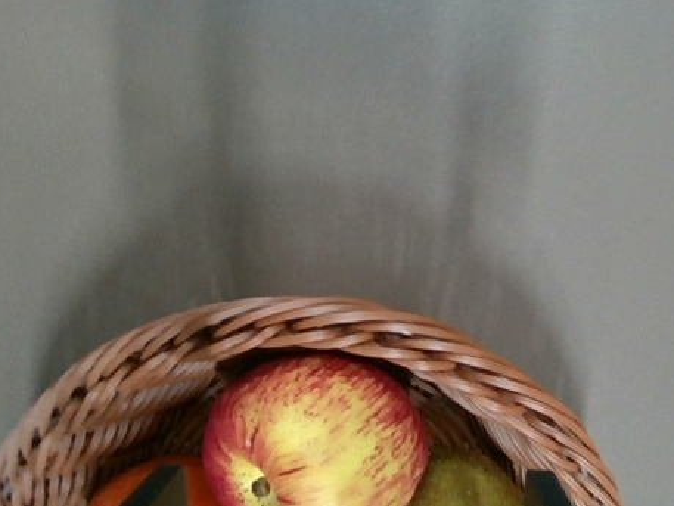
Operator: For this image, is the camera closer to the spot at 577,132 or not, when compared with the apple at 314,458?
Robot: no
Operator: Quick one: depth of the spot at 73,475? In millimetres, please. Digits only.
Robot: 214
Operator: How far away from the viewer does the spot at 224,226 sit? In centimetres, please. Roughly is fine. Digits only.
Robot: 24
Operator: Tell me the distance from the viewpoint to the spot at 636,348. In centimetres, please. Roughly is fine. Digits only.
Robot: 24
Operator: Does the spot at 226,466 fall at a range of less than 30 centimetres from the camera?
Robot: yes
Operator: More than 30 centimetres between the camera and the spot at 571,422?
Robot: no
